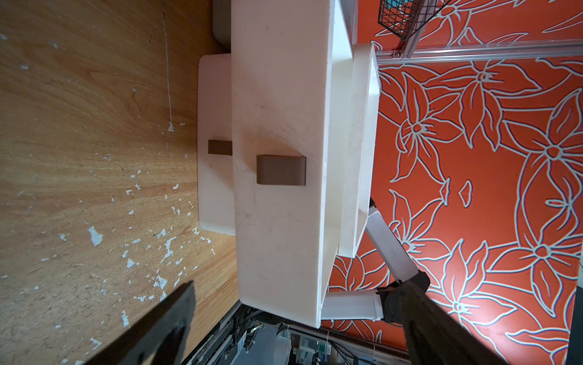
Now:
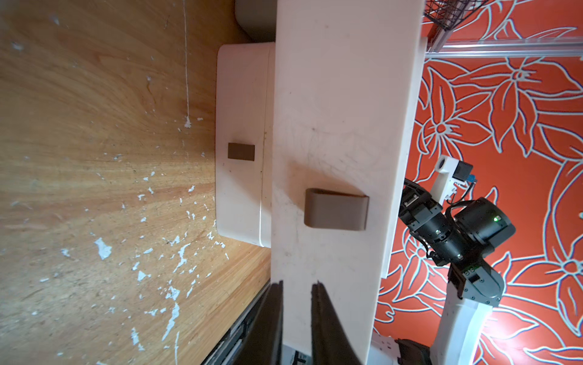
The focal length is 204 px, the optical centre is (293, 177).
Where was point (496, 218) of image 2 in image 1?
moved
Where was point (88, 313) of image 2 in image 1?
[82, 293]
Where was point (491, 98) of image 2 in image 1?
[460, 98]
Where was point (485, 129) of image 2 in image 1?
[457, 127]
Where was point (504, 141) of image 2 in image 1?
[474, 137]
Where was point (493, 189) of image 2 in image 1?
[467, 182]
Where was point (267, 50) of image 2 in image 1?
hidden
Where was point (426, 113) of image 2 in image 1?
[403, 114]
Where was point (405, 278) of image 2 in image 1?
hidden
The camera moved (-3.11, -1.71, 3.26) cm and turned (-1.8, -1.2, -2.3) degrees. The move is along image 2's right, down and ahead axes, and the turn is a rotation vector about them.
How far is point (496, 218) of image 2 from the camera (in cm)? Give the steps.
Same point in image 1: it moved, so can't triangulate
Depth ≈ 35.1 cm
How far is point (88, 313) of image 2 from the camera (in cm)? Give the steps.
Same point in image 1: (82, 293)
Lens distortion: small, but non-square pixels can throw off triangulation
Depth ≈ 17.3 cm
